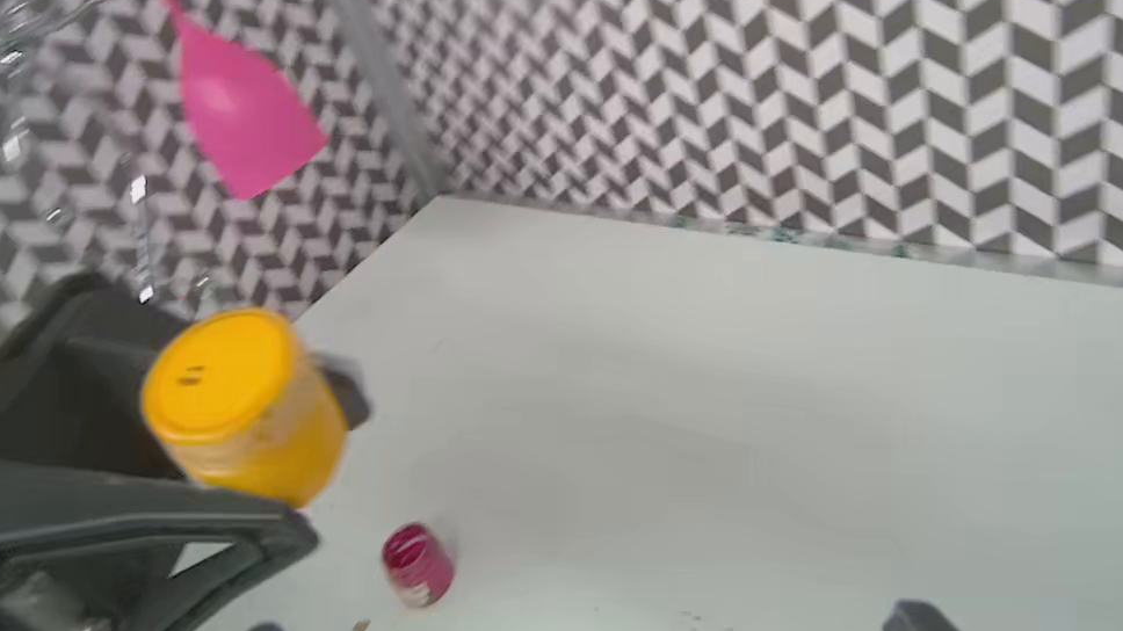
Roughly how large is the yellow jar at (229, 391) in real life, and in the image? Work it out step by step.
Physical size ≈ 4.5 cm
Edge pixels: (191, 327), (298, 505)
Size in the image = √((298 − 191)² + (505 − 327)²) = 208 px
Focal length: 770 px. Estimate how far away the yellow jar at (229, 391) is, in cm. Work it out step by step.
Distance from the camera = focal length × physical size / size in the image = 770 × 4.5 / 208 = 16.7 cm
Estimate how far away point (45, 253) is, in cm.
64.3
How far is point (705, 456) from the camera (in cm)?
46.8
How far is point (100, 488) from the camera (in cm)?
17.5
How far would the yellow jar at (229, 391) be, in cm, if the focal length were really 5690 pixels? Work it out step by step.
Distance from the camera = focal length × physical size / size in the image = 5690 × 4.5 / 208 = 123.1 cm
